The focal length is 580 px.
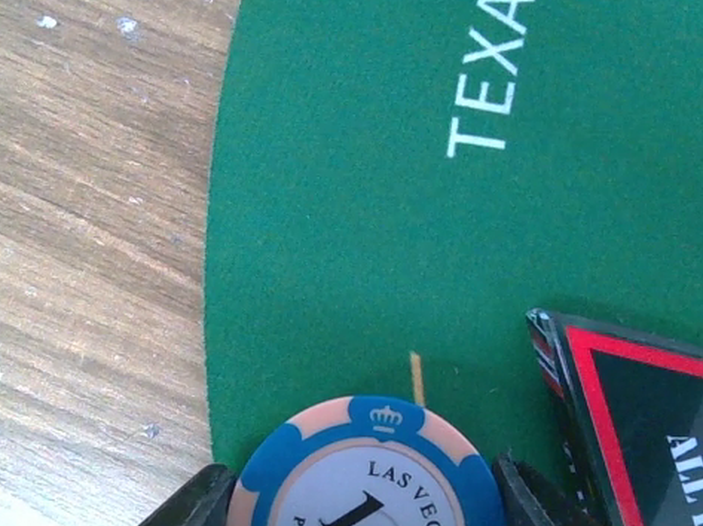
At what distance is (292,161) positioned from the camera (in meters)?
0.107

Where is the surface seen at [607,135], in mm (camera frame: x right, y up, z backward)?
(47, 23, -106)

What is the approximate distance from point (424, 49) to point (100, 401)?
0.087 meters

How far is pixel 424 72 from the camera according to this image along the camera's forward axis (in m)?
0.109

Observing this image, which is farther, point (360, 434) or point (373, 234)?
point (373, 234)

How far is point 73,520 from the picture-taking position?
99 millimetres

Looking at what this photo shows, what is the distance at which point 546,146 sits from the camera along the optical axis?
10.6 cm

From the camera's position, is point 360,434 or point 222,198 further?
point 222,198

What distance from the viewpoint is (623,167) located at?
10.5 cm

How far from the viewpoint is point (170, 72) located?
11.2cm

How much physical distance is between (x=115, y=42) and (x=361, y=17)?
4.7 cm

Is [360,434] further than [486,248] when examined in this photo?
No

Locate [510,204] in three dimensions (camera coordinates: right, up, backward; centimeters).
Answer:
(2.9, 1.0, -10.5)

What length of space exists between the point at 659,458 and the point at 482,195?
5.2 centimetres

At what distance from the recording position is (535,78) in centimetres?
10.8

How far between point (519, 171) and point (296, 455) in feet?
0.206

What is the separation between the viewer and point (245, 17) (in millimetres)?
111

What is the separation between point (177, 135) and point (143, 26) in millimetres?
23

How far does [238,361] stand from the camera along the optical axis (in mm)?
101

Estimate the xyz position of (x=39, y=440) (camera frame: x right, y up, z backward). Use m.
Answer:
(-0.055, -0.031, -0.101)

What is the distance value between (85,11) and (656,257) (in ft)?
0.381
